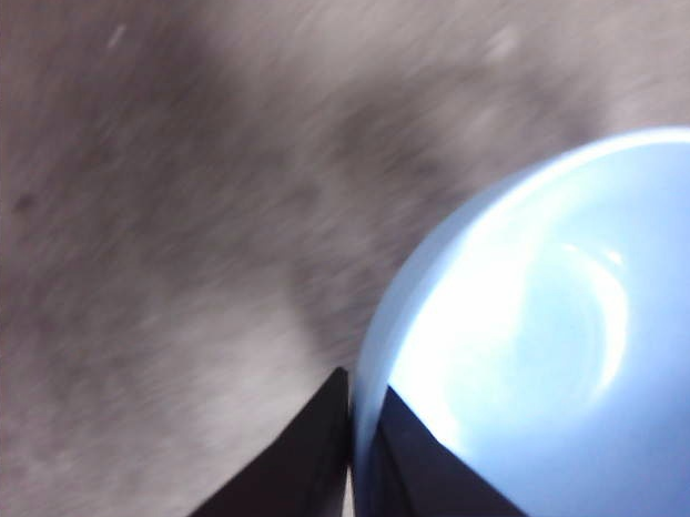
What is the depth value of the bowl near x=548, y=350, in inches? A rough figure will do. 6
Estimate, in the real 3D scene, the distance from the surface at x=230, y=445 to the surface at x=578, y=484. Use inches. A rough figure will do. 4
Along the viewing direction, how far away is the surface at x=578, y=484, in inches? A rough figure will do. 6
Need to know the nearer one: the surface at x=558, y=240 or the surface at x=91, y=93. surface at x=91, y=93
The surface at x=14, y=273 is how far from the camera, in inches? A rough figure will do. 5
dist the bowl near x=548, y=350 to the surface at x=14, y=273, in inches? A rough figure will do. 6
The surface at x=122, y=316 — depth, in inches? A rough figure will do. 6
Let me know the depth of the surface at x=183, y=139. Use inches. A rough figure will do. 6
